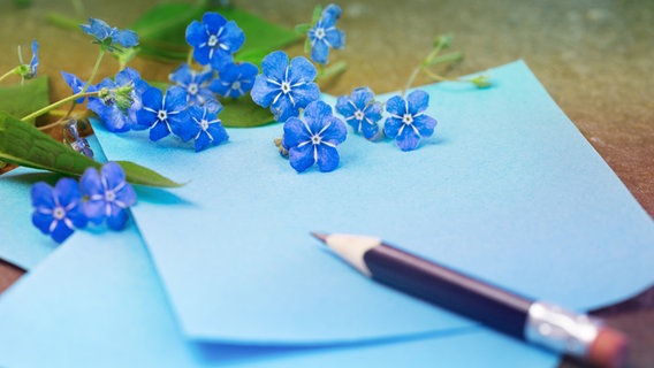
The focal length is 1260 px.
Would you say the silver metal ferrule or the green leaf at <244, 114> is farther from the camera?
The green leaf
Estimate how far from the lens the blue flower at <314, 138> is.
Roughly 27.4 cm
Which is closer to the camera if you compare the flower stem at <58, 105> and the dark blue pencil barrel?
The dark blue pencil barrel
Do you know how wide the blue flower at <314, 138> is?
Roughly 1.3 cm
The silver metal ferrule: how wide?
Roughly 0.7 cm
How wide is the dark blue pencil barrel, for grasping purposes?
Roughly 0.7 cm
width of the flower stem at <58, 105>?
Roughly 0.1 cm
